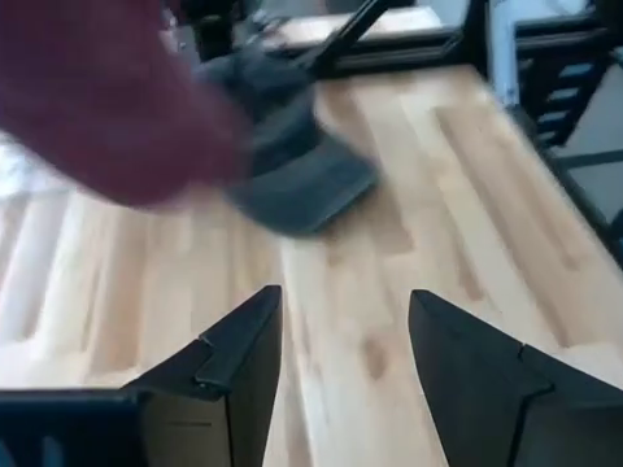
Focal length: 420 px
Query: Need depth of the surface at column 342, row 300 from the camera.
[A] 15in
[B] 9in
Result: [A] 15in
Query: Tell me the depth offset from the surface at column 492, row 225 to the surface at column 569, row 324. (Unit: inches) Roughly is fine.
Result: -3in
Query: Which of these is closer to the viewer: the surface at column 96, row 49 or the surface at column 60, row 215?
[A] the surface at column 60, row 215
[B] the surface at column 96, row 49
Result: [B] the surface at column 96, row 49
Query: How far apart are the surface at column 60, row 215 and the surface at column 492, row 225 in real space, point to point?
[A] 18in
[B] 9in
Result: [A] 18in
